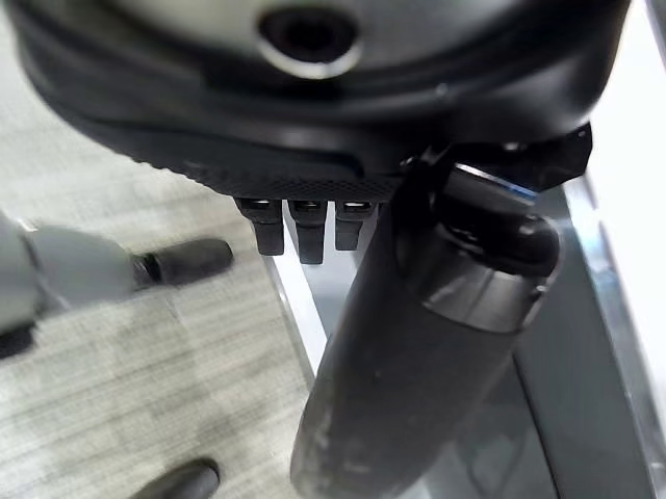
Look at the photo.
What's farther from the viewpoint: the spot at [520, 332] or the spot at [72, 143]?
the spot at [72, 143]
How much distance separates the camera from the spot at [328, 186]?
about 7.2cm
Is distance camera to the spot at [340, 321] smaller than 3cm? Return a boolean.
false
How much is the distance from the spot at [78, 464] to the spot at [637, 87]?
about 74.7cm
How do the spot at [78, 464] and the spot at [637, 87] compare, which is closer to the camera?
the spot at [637, 87]
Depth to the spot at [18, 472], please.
about 45.6cm
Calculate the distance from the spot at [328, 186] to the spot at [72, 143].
about 64.5cm
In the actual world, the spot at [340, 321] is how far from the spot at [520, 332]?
about 3.7cm
